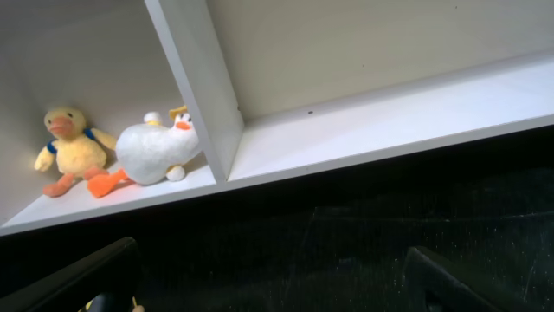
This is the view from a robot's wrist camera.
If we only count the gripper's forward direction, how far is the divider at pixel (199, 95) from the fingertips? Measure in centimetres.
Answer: Approx. 21.7 centimetres.
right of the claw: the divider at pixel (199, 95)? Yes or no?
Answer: no
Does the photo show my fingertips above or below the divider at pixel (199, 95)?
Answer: Below.
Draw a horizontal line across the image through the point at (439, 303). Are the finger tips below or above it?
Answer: Above.
